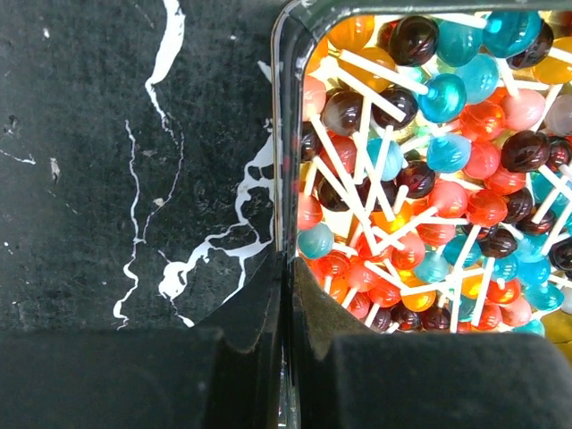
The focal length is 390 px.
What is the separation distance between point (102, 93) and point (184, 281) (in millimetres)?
82

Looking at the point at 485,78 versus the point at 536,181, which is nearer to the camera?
the point at 485,78

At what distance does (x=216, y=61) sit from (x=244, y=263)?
83 mm

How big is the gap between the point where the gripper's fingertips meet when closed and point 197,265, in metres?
0.04

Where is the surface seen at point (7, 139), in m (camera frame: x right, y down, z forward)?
(-0.094, -0.025, 0.131)

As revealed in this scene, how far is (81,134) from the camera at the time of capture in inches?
5.24

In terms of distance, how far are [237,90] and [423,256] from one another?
0.308 ft

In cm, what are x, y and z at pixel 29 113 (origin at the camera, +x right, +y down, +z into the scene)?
(-8.4, -3.3, 12.7)

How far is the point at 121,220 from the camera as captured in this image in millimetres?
151

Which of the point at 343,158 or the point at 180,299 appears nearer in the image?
the point at 343,158

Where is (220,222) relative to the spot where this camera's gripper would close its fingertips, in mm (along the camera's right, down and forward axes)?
(-27, -16, 8)

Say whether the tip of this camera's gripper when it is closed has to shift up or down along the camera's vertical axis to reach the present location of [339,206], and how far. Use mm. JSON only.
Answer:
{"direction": "up", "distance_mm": 22}

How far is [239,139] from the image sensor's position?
5.57 inches

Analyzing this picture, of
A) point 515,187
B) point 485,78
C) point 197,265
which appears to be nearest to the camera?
point 485,78

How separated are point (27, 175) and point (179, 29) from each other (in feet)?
0.24

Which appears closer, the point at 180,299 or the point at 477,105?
the point at 477,105

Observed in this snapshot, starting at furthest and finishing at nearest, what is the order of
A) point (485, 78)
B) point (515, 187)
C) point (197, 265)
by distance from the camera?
1. point (197, 265)
2. point (515, 187)
3. point (485, 78)

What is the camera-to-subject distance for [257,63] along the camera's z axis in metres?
0.13

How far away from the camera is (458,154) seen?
12.8 cm

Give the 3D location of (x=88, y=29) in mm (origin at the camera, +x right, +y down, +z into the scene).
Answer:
(-60, -57, 118)

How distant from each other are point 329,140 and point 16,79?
0.330 ft

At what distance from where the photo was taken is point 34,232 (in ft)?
0.48

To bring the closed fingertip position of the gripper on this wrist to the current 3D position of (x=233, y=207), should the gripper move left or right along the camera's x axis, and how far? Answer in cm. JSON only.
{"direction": "left", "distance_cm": 2.1}

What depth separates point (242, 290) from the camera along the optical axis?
4.14 inches

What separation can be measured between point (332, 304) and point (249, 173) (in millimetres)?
70

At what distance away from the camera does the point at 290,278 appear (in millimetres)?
119

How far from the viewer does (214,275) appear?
0.17 m
